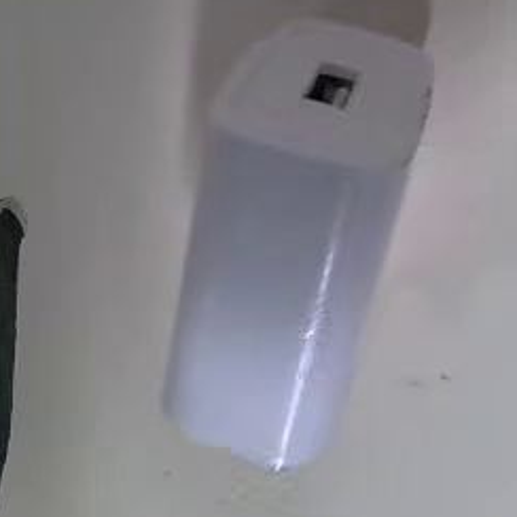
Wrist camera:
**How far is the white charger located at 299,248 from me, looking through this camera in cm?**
~9.0 cm

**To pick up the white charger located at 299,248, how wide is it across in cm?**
~2.1 cm

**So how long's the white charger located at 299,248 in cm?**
~5.5 cm

